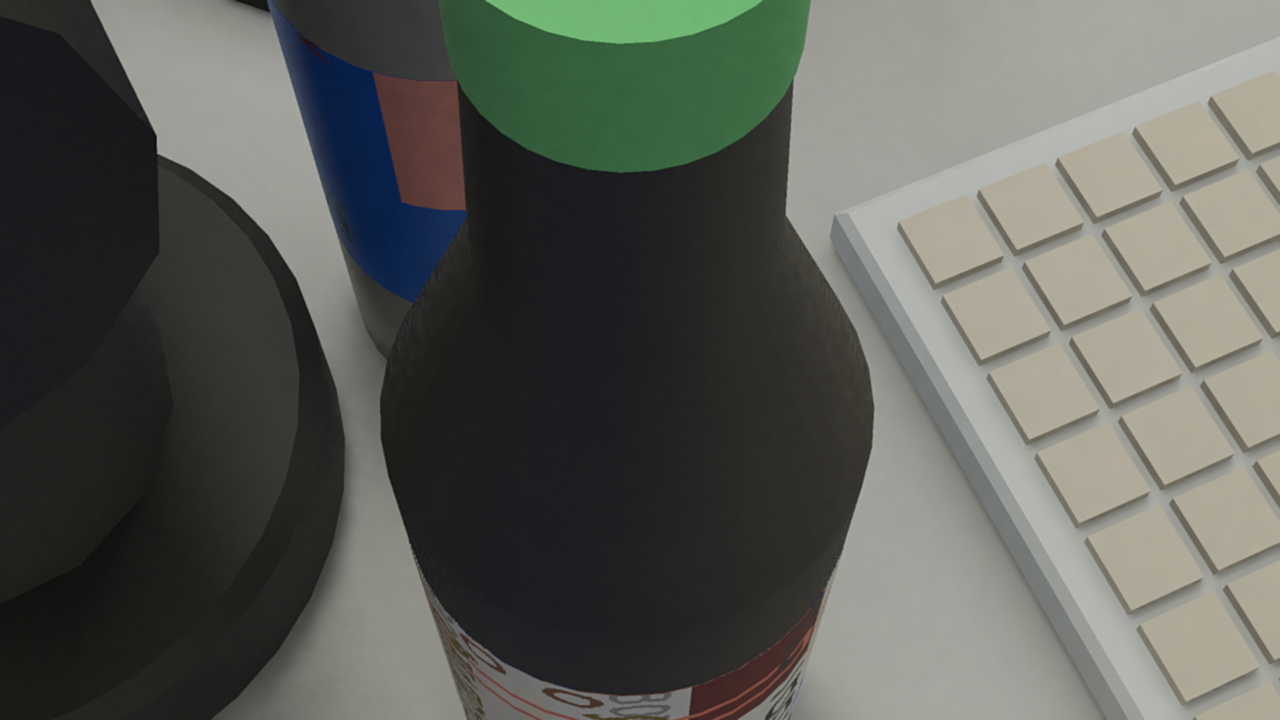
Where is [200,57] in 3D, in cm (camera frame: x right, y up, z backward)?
(-10.0, 6.9, -40.5)

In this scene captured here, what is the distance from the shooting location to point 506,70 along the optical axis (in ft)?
0.436

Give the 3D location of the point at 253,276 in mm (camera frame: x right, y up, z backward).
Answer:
(-74, 16, -340)

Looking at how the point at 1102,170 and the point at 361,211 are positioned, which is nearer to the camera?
the point at 361,211

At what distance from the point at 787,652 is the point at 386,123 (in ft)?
0.341

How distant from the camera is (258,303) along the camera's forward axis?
0.337 m

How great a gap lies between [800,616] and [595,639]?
3.4 cm

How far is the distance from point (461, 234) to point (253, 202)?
0.214m

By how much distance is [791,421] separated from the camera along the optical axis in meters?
0.189

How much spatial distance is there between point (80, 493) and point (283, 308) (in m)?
0.056

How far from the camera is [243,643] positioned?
0.322 m

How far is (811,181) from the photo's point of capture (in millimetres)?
391

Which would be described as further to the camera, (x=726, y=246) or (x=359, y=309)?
(x=359, y=309)

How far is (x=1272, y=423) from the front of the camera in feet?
1.139

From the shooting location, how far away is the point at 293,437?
0.325 metres

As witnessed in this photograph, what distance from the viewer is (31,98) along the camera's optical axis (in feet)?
0.604

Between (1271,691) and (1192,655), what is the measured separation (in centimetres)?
1.5

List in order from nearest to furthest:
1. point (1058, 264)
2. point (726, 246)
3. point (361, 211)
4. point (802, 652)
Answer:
point (726, 246)
point (802, 652)
point (361, 211)
point (1058, 264)

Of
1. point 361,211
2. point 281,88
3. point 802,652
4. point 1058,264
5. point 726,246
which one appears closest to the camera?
point 726,246

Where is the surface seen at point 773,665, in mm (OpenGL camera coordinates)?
(18, -41, -235)

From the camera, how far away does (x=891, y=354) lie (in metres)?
0.372

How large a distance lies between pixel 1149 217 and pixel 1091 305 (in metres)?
0.025
